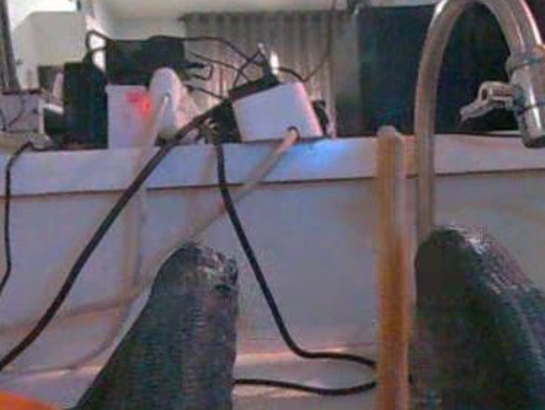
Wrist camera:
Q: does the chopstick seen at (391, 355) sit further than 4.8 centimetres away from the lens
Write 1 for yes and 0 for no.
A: 1
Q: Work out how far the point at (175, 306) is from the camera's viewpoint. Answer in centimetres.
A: Estimated at 8.1 centimetres.
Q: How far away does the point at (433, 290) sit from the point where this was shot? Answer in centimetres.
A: 9.4 centimetres or so.
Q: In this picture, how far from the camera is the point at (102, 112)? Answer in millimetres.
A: It's roughly 533 millimetres from the lens.
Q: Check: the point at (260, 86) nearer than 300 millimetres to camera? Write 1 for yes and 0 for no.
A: 0
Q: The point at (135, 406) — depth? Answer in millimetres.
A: That's 62 millimetres.
